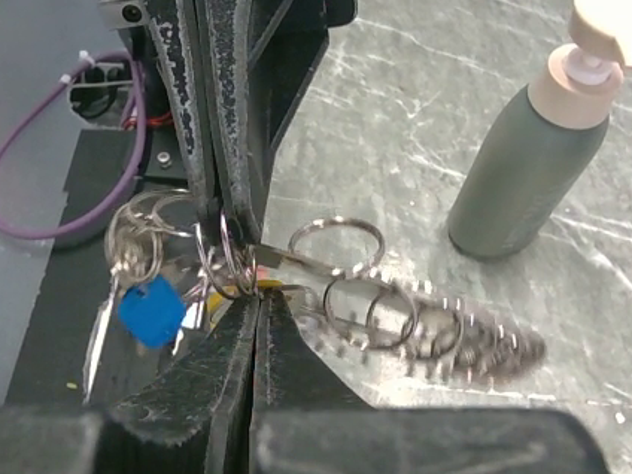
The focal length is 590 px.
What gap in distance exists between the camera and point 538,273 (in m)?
0.455

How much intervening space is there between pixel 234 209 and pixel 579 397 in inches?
14.41

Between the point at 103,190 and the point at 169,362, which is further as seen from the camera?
the point at 103,190

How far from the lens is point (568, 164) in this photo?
0.361 metres

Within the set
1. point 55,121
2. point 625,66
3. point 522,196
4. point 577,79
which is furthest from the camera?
point 55,121

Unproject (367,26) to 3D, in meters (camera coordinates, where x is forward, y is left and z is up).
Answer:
(0.586, -0.051, 0.211)

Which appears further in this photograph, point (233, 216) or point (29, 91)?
point (29, 91)

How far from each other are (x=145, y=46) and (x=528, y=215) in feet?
0.975

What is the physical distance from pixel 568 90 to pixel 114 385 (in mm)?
333

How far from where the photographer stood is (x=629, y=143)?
525mm

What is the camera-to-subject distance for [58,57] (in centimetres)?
53.8

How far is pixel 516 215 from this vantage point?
0.398 m

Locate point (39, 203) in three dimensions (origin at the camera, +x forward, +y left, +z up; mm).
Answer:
(456, 222, 27)

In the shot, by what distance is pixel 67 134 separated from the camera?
49.0cm

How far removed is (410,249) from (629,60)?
0.214 metres

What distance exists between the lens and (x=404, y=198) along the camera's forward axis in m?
0.482

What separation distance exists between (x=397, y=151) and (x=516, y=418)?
483mm

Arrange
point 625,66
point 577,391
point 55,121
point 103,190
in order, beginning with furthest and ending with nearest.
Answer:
point 55,121
point 103,190
point 577,391
point 625,66

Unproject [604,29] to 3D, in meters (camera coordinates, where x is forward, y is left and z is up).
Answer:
(0.288, -0.139, 0.101)

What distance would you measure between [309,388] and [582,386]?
1.259 feet

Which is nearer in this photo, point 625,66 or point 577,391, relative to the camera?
point 625,66

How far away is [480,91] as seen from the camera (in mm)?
548

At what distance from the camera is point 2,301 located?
41.2cm
